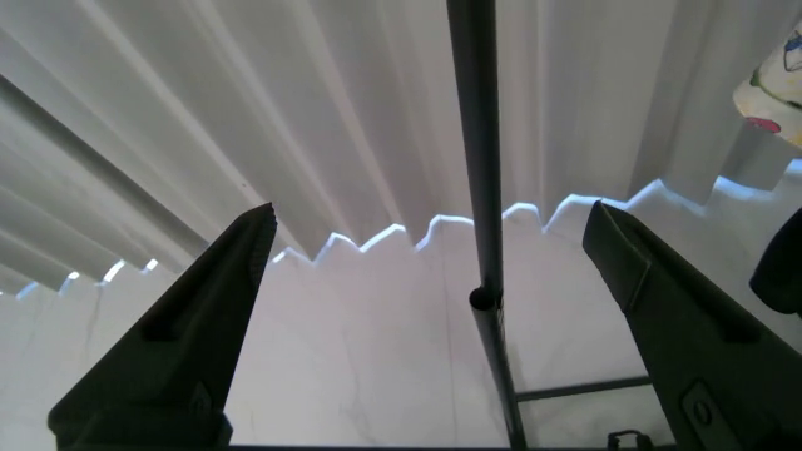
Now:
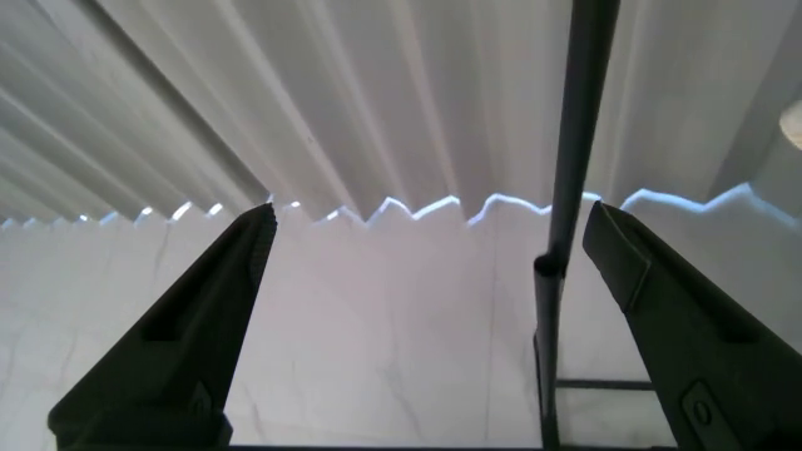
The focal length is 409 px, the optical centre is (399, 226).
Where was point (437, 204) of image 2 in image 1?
[383, 234]
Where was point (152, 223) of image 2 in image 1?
[80, 288]
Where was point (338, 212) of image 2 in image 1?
[284, 254]
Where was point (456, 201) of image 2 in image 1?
[401, 228]
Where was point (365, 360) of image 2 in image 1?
[327, 403]
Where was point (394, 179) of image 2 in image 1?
[335, 214]
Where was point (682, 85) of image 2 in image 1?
[589, 99]
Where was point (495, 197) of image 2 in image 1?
[438, 218]
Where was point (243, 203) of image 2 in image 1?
[181, 255]
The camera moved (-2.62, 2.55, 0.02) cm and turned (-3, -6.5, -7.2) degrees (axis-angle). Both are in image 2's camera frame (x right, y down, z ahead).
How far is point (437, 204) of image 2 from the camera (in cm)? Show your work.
Match in image 1: (383, 234)
Lens distortion: small
Corrected for the turn = (383, 234) rotated by (3, 6.5, 7.2) degrees = (430, 213)
Shift in y = 213 − 204 = 9 px, too small to triangulate
Depth ≈ 134.7 cm
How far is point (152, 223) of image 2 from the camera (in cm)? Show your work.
Match in image 1: (80, 288)
Lens distortion: small
Corrected for the turn = (80, 288) rotated by (3, 6.5, 7.2) degrees = (146, 228)
Shift in x = 146 − 152 = -6 px, too small to triangulate
Depth ≈ 167.8 cm
